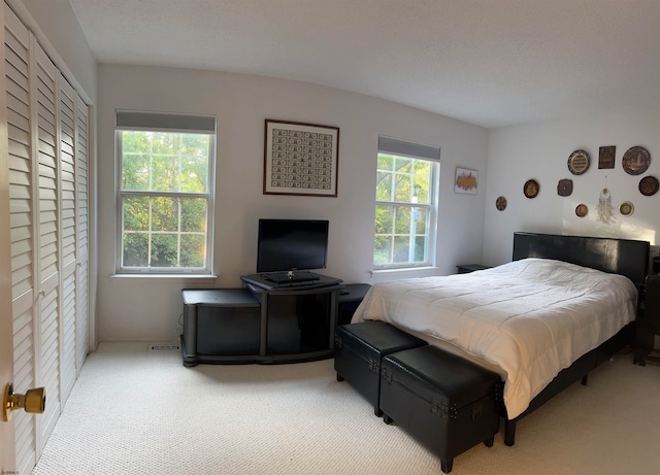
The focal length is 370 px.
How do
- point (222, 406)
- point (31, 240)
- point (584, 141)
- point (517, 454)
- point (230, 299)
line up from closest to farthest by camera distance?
1. point (31, 240)
2. point (517, 454)
3. point (222, 406)
4. point (230, 299)
5. point (584, 141)

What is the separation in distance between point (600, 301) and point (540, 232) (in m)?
1.73

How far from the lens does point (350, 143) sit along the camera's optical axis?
12.6ft

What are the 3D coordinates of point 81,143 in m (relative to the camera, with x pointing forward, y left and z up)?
(2.76, 1.85, 0.70)

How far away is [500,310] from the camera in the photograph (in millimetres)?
2365

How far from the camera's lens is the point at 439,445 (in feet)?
6.15

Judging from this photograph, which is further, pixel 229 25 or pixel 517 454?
pixel 229 25

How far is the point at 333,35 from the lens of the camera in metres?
2.55

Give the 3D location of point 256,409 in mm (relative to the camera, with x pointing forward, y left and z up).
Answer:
(2379, 473, -1105)

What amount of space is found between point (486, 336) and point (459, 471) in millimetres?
718

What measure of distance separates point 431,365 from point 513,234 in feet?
10.6

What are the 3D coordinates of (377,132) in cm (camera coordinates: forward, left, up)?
(398, -51, 113)

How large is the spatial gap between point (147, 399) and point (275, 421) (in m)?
0.89

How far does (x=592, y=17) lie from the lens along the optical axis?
220cm

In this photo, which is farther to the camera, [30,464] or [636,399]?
[636,399]

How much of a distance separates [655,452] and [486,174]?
11.8ft

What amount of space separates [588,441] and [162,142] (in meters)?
3.84

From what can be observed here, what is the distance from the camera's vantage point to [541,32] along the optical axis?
240 centimetres

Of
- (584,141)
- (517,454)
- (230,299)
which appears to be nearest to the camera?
(517,454)

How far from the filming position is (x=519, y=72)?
3045 millimetres

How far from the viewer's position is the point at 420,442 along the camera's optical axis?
205cm

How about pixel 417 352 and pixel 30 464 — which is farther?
pixel 417 352

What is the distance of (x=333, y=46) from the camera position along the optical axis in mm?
2734
